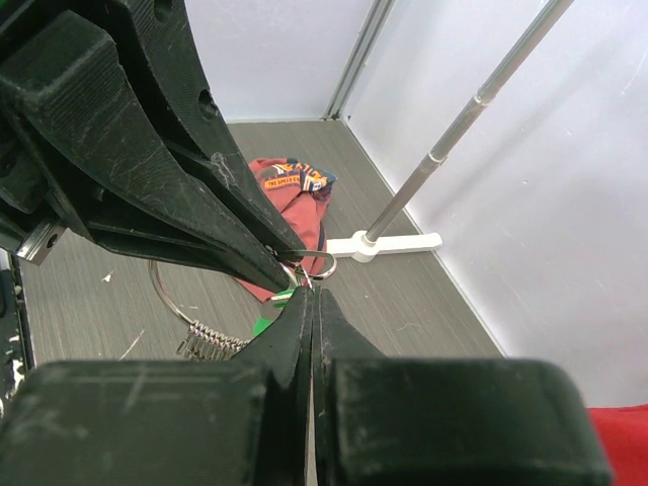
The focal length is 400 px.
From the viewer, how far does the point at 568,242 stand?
0.635 metres

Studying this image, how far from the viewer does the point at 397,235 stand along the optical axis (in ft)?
2.759

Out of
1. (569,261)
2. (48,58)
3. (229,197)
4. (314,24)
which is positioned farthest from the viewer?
(314,24)

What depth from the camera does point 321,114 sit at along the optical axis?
1.053 meters

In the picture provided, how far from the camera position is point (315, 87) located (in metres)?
0.964

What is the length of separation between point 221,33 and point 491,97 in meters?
0.527

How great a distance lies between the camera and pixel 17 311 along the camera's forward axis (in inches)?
19.85

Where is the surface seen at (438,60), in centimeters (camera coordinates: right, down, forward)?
(23.5, -36.6, 77.1)

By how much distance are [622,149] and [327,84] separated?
641 mm

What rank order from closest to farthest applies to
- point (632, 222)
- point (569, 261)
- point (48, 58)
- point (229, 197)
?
point (48, 58) → point (229, 197) → point (632, 222) → point (569, 261)

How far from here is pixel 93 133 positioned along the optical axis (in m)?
0.084

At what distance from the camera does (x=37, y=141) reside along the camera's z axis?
0.289 feet

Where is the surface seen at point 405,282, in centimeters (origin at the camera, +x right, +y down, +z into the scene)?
(16.7, 6.8, 76.5)

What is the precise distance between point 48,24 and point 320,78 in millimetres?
944

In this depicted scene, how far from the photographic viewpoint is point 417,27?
31.41 inches

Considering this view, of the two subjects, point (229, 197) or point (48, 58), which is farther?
point (229, 197)

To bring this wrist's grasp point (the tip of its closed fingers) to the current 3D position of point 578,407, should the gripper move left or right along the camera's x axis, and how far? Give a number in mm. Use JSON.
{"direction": "right", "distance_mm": 24}

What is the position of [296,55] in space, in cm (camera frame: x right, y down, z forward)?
(-4.9, -42.1, 86.6)

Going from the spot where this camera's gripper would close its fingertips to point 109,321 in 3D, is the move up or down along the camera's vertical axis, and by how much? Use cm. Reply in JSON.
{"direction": "down", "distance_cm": 8.2}

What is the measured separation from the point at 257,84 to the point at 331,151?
0.725 ft

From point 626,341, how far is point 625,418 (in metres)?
0.158

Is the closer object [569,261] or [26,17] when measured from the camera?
[26,17]

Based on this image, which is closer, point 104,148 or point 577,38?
point 104,148

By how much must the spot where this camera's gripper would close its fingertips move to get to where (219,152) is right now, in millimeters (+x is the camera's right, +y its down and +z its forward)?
(-30, -48, -22)

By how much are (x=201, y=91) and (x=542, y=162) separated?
2.201ft

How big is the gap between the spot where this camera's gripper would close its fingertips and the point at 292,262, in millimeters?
25

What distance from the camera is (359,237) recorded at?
0.745 metres
